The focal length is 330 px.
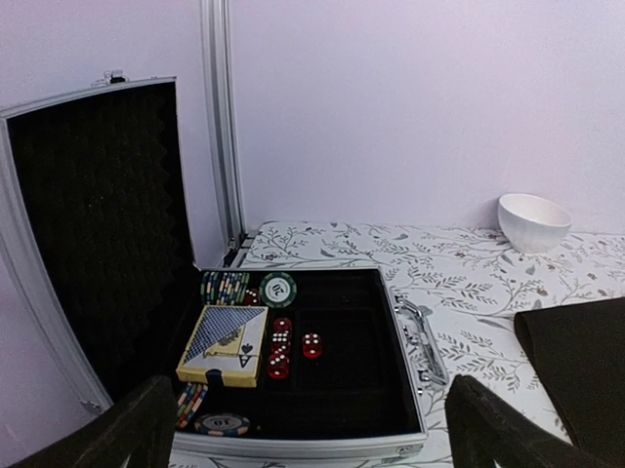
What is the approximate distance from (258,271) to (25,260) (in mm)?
251

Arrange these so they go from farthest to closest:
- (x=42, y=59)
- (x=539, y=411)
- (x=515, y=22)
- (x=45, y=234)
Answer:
(x=515, y=22)
(x=539, y=411)
(x=42, y=59)
(x=45, y=234)

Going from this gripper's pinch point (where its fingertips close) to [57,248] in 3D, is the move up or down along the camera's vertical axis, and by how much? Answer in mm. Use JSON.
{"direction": "up", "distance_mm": 42}

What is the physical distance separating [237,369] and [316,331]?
0.297 feet

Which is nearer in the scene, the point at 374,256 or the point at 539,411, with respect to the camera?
the point at 539,411

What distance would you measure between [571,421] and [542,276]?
0.765 feet

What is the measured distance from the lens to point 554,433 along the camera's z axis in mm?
182

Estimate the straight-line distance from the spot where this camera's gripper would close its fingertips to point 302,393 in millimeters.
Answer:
157

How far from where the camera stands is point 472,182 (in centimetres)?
46.8

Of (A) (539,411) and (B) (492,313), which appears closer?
(A) (539,411)

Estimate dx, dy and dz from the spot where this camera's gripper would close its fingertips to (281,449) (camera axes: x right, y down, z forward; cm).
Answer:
(-1.8, 8.9, 8.7)

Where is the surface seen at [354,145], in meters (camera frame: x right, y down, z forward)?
(0.066, -0.122, 0.468)

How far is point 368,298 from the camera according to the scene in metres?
0.33

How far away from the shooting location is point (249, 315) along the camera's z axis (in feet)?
0.99

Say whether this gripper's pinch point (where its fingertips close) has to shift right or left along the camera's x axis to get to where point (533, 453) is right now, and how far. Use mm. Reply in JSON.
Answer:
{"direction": "right", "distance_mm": 47}

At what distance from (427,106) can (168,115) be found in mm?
342

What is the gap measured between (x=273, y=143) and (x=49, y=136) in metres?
0.37

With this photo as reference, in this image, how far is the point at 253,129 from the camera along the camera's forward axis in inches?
18.65

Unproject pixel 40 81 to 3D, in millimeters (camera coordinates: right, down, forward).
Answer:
(-183, -101, 159)

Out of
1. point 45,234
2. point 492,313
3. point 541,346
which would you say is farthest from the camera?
point 492,313

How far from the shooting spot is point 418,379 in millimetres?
226

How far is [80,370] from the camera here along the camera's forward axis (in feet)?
0.50

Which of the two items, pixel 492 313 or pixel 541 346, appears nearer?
pixel 541 346

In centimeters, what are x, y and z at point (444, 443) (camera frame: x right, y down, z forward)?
(10.0, 15.8, 19.8)

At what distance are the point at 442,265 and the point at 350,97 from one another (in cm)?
26.1

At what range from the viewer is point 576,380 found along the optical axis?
0.21 metres

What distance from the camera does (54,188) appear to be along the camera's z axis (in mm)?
133
